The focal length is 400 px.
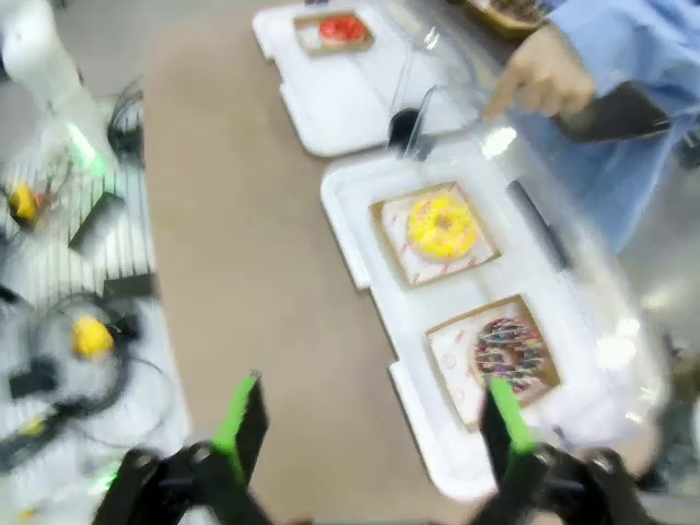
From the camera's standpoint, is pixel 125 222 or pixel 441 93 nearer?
pixel 441 93

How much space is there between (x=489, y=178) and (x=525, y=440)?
0.54 m

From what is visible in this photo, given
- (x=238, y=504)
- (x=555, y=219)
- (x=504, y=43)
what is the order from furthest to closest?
(x=504, y=43) → (x=555, y=219) → (x=238, y=504)

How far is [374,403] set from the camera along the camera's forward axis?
1.453 feet

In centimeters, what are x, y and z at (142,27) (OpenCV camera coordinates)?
(-140.3, -165.1, 205.2)

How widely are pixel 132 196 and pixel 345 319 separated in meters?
0.53

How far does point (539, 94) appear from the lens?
12.11 inches

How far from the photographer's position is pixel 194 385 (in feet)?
1.44

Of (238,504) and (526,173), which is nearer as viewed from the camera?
(238,504)

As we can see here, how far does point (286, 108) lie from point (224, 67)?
0.19 meters

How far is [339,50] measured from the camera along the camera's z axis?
67.5 cm

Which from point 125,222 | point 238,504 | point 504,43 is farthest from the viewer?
point 125,222

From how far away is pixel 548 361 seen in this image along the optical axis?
0.43m

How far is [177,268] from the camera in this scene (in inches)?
19.52

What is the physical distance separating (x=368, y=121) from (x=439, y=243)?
252mm

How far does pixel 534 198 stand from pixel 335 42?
542mm

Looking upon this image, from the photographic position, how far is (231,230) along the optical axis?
0.52 meters

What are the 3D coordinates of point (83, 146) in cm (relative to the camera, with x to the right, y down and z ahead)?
(-56.7, -26.9, 67.8)

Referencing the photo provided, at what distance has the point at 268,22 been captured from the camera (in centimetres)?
71.4

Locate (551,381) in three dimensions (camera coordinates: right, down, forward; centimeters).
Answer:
(24.4, 13.2, 42.7)

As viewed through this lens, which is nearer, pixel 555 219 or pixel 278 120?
pixel 555 219

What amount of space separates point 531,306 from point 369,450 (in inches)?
11.03

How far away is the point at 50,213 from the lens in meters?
0.68
